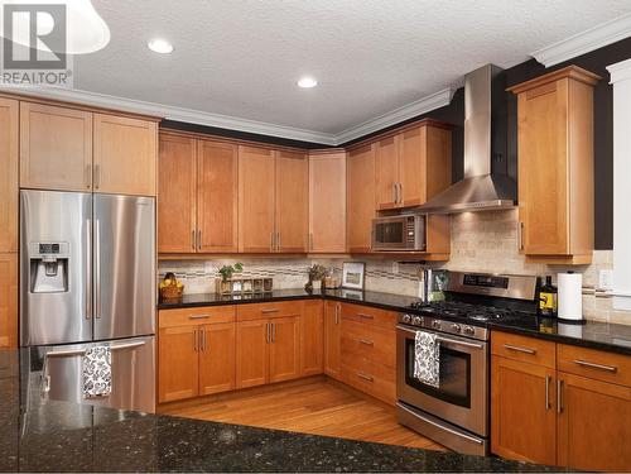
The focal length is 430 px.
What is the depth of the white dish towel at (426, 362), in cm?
305.3
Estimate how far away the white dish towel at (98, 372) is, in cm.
318.6
